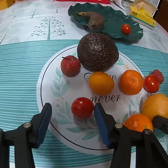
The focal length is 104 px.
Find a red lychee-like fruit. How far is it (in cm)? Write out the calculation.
Pixel: (70, 66)
Edge pixels: (70, 55), (70, 77)
Size in the image = 77 − 55 = 22 px
True size ≈ 3.3 cm
Distance = focal length × true size / size in the image = 104 × 3.3 / 22 = 15.6 cm
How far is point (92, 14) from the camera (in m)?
0.220
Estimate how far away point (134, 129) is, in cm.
9.6
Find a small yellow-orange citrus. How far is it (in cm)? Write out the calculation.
Pixel: (101, 82)
Edge pixels: (90, 74), (111, 92)
Size in the image = √((111 − 90)² + (92 − 74)²) = 28 px
True size ≈ 3.8 cm
Distance = focal length × true size / size in the image = 104 × 3.8 / 28 = 14.1 cm
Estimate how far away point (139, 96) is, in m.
0.153
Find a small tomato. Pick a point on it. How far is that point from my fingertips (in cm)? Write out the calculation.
Where the fingertips would meet: pixel (71, 106), depth ≈ 13.1 cm
Small tomato: pixel (82, 107), depth ≈ 11.6 cm
Ahead = object depth − fingertip depth = 11.6 − 13.1 = -1.5 cm
Right of the fingertips ≈ 1.3 cm
Down from the fingertips ≈ -0.3 cm
Straight-line distance = √(ahead² + right² + down²) = √((-1.5)² + 1.3² + (-0.3)²) = 2.0 cm
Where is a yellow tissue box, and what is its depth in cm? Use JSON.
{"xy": [141, 13], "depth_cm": 29.7}
